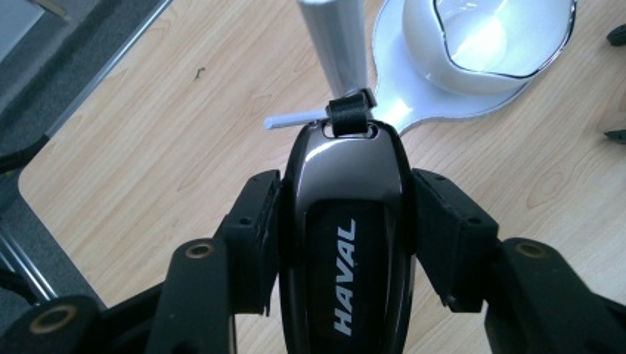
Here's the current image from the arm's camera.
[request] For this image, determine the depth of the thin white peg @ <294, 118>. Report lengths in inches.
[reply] Approx. 7.8 inches.
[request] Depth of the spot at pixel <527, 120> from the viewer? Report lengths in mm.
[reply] Approx. 316 millimetres.
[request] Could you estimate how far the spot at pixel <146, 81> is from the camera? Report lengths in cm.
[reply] Approx. 39.7 centimetres.
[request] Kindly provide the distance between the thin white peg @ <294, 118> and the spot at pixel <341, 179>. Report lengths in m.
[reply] Approx. 0.111 metres.
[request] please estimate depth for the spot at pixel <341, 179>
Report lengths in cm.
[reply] Approx. 9.4 centimetres.
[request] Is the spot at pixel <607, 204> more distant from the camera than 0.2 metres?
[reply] Yes.
